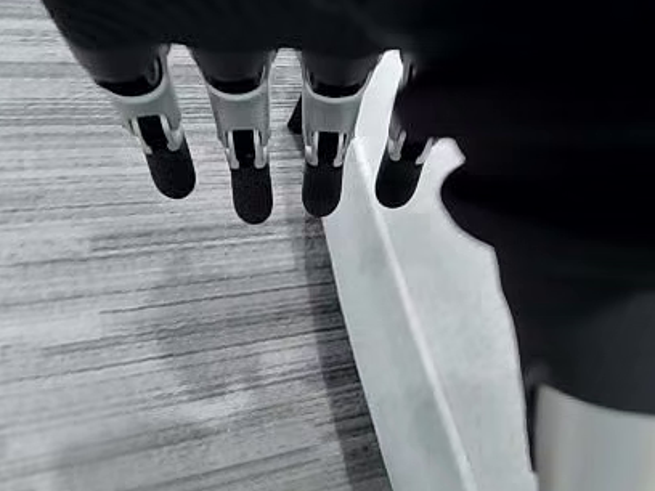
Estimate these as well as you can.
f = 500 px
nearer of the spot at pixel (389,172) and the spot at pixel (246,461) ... The spot at pixel (389,172)
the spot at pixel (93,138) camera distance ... 540 millimeters
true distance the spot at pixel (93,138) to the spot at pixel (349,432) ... 412 millimeters
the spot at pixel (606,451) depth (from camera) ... 76 millimeters
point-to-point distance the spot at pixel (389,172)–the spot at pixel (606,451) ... 112 millimeters
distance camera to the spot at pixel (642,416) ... 71 millimeters
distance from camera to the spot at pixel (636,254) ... 62 millimeters
